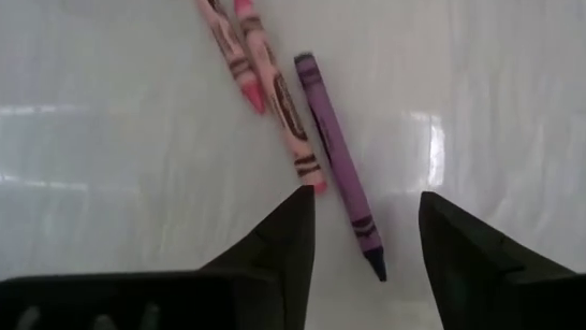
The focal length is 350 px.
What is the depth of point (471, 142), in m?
0.138
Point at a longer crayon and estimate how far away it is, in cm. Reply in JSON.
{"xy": [307, 167], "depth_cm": 12.8}
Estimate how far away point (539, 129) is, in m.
0.142
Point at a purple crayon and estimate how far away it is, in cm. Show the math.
Pixel: (350, 188)
Edge pixels: (302, 53), (384, 281)
Size in the image = √((384 - 302)² + (281 - 53)²) = 242 px
Real size ≈ 9.0 cm
Distance from the camera = focal length · real size / size in the image = 350 · 9.0 / 242 = 13.0 cm
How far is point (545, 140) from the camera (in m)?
0.141
